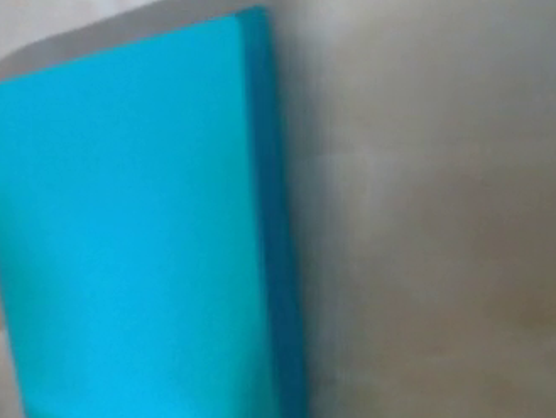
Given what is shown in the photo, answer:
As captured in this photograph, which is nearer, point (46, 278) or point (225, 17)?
point (225, 17)

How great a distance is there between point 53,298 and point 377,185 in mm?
81

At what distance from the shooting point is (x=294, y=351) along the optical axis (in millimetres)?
100

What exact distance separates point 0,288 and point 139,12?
0.078 m

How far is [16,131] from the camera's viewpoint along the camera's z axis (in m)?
0.135

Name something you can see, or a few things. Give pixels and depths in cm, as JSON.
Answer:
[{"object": "paper", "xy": [136, 263], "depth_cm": 11.5}]

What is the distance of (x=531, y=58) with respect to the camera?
7.5 cm

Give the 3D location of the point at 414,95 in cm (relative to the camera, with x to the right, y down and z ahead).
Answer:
(1.6, -1.4, 8.4)

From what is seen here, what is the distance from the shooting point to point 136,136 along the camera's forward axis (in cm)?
10.9

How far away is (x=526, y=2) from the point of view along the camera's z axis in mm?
74

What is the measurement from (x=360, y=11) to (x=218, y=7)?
26 millimetres

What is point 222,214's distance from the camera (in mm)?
99

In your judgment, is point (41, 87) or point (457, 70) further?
point (41, 87)

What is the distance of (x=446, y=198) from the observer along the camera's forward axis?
8.3cm

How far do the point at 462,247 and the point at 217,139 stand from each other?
0.121ft

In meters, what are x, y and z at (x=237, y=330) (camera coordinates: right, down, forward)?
(-0.006, 0.019, 0.101)

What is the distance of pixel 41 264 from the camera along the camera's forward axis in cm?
13.9

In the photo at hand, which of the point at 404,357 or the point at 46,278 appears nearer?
the point at 404,357
